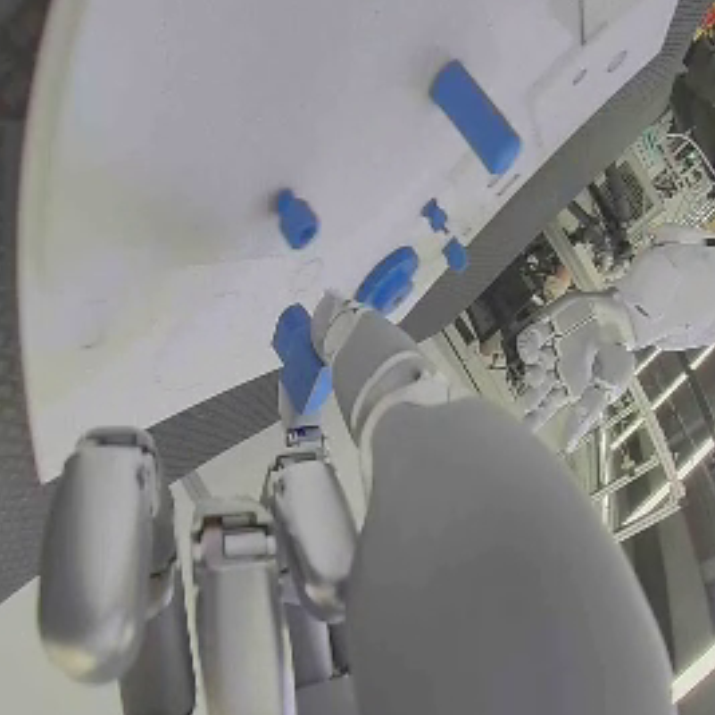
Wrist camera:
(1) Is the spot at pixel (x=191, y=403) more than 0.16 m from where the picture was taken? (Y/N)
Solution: Y
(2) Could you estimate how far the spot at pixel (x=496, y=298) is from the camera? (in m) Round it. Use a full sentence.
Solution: The distance from the camera to the spot at pixel (x=496, y=298) is 2.03 m.
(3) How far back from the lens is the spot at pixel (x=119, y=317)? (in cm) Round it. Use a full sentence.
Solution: The spot at pixel (x=119, y=317) lies at roughly 12 cm from the camera.
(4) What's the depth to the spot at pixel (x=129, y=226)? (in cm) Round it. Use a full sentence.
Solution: Seen from the camera, the spot at pixel (x=129, y=226) lies at a depth of 9 cm.
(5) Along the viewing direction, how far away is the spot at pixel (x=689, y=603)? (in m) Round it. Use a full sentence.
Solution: Relative to the camera, the spot at pixel (x=689, y=603) sits at a depth of 1.57 m.
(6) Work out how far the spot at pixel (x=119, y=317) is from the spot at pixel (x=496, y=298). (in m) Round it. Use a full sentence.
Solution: The vector from the spot at pixel (x=119, y=317) to the spot at pixel (x=496, y=298) has a length of 2.13 m.
